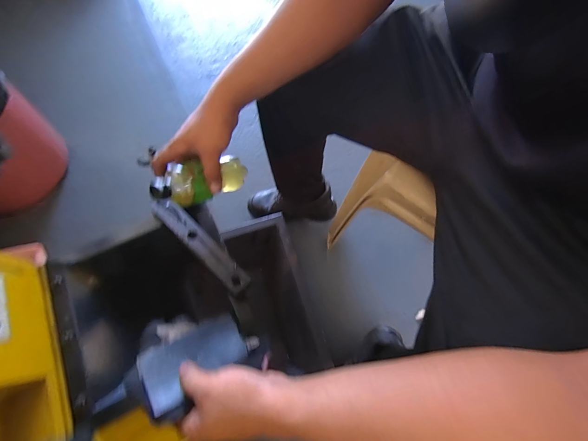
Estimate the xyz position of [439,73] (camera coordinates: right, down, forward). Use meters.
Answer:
(0.251, -0.254, 0.476)

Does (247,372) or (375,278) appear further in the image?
(375,278)

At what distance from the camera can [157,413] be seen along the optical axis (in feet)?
0.900

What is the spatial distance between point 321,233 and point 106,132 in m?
0.950

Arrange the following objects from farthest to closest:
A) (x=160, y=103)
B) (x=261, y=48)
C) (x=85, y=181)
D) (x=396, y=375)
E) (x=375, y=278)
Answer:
(x=160, y=103), (x=85, y=181), (x=375, y=278), (x=261, y=48), (x=396, y=375)

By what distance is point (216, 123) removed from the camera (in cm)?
36.9

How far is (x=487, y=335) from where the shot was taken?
26.8cm

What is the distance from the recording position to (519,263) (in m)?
0.285

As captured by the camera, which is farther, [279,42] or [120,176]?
[120,176]

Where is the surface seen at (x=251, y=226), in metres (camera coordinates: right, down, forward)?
(-0.122, 0.017, 0.792)

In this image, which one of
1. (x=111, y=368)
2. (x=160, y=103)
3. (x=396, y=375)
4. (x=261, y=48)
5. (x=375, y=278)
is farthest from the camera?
(x=160, y=103)

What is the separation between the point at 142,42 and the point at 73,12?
25.5 centimetres

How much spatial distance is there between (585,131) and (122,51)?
5.113 ft

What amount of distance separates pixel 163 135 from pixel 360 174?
1038 mm

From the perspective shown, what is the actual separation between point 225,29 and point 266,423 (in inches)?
60.65

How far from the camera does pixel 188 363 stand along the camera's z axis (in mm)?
309

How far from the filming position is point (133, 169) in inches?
44.45

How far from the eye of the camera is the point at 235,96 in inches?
14.61

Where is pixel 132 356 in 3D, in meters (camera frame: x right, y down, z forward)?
(-0.351, 0.294, 0.599)

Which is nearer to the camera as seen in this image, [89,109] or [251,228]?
[251,228]

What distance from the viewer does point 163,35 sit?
1304mm

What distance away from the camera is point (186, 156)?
1.313ft

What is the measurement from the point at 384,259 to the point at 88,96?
4.276 ft
